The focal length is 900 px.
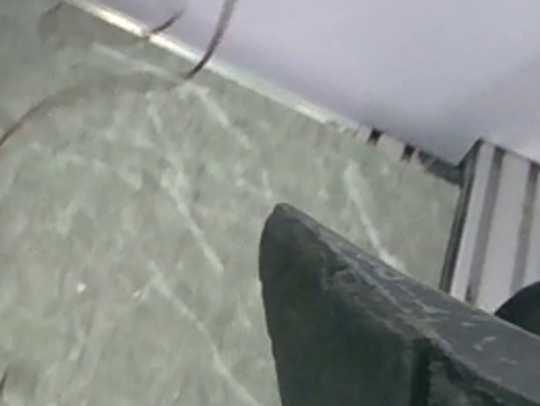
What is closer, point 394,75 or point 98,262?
point 98,262

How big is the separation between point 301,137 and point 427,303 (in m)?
0.620

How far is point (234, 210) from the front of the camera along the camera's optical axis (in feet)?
2.124

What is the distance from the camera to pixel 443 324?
0.101 metres

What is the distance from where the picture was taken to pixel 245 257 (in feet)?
2.041

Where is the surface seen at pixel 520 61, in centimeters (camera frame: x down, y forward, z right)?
(-11.1, 74.0, 18.7)

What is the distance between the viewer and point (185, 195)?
0.640 meters

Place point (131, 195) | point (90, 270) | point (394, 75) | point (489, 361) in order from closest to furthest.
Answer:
point (489, 361)
point (90, 270)
point (131, 195)
point (394, 75)

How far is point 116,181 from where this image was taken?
24.55 inches

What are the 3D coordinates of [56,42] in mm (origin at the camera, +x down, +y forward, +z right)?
(-128, 698, -170)

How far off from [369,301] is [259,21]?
0.690 metres

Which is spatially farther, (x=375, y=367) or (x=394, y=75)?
(x=394, y=75)

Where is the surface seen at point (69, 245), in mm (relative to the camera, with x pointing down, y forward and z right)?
(28, 573, -129)

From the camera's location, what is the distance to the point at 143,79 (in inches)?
27.73

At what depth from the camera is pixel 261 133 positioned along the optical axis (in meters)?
0.711

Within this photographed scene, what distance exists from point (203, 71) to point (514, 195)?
26.1 centimetres

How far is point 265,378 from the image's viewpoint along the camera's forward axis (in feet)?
1.858

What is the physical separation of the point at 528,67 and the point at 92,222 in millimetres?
366

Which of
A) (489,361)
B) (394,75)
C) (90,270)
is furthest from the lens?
(394,75)

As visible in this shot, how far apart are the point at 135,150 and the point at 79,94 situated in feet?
0.219

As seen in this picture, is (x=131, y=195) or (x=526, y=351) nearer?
(x=526, y=351)

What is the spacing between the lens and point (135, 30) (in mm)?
743

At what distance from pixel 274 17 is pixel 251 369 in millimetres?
327
